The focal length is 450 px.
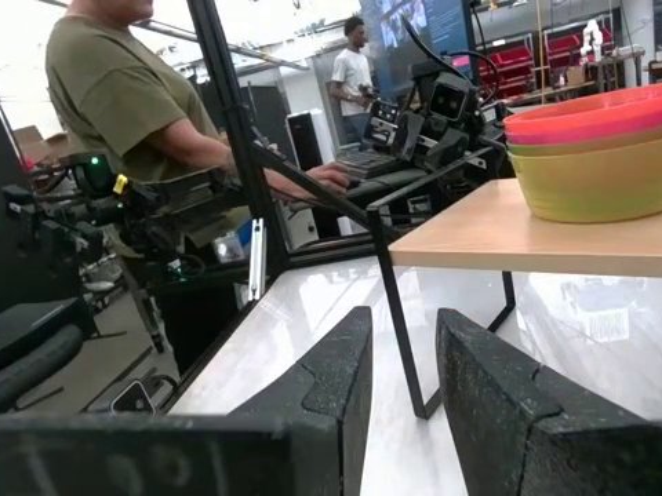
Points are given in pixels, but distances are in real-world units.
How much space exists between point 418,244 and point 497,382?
257 mm

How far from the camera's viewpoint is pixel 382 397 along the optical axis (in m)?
0.409

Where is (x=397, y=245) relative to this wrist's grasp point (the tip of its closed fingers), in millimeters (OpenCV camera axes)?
(31, -20, 216)

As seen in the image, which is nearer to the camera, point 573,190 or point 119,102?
point 573,190

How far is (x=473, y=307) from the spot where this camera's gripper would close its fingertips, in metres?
0.426

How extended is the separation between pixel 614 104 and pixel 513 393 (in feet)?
1.102

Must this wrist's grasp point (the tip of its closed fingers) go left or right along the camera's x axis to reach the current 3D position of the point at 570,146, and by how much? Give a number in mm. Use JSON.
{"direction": "right", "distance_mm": 127}

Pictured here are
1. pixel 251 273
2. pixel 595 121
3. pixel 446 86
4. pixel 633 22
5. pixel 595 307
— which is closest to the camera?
pixel 595 121

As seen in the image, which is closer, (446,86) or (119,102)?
(446,86)

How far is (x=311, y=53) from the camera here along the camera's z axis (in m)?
4.326

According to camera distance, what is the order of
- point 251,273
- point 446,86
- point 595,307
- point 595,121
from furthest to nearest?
point 251,273, point 446,86, point 595,307, point 595,121

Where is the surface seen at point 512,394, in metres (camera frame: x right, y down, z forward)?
(0.026, 0.021, 0.062)

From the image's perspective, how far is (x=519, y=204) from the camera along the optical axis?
1.146 feet

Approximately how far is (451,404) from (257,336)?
55.8cm

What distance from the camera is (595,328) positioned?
0.403m

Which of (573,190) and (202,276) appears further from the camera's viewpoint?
(202,276)

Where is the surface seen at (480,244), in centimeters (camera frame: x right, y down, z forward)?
(10.0, -0.2, 29.1)

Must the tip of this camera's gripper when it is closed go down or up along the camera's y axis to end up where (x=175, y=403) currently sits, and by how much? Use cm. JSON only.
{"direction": "down", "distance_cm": 15.5}

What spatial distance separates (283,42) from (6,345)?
12.644 ft

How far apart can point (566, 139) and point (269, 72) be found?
4.558 m

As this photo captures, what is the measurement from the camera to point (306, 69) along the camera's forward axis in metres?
4.396

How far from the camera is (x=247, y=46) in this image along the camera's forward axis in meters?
4.359

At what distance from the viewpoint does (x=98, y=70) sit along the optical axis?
2.704ft

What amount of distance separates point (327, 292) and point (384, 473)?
0.409m

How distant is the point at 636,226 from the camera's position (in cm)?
25.0

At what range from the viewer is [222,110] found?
0.736 metres

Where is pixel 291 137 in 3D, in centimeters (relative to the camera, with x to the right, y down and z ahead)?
(-15.7, -45.3, 183.8)
